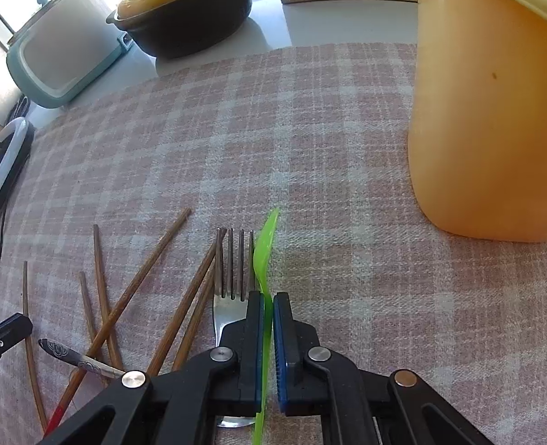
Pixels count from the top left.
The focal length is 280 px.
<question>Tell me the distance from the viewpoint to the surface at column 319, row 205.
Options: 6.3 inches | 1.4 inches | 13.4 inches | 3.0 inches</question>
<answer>6.3 inches</answer>
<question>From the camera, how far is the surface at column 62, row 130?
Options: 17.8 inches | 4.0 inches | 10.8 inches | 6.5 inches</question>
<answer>10.8 inches</answer>
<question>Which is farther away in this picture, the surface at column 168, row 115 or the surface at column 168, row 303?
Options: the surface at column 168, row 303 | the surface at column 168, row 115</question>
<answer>the surface at column 168, row 115</answer>
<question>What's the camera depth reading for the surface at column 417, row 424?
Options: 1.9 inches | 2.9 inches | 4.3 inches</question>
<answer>1.9 inches</answer>
